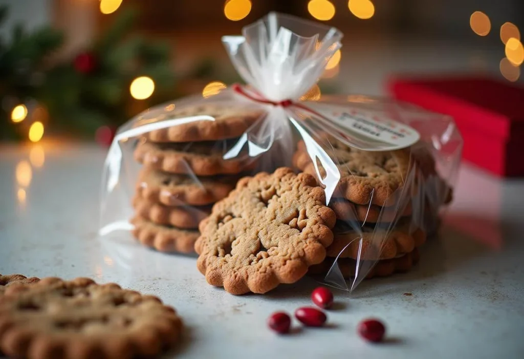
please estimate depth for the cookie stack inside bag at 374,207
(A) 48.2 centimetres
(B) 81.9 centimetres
A
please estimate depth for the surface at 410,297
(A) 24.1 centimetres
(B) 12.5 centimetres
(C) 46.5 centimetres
C
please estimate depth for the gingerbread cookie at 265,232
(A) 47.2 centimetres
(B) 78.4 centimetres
A
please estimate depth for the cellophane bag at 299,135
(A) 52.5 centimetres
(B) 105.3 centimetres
A
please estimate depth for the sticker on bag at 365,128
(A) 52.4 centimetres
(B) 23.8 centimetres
A
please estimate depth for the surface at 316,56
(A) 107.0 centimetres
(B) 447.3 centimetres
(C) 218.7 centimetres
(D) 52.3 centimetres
D
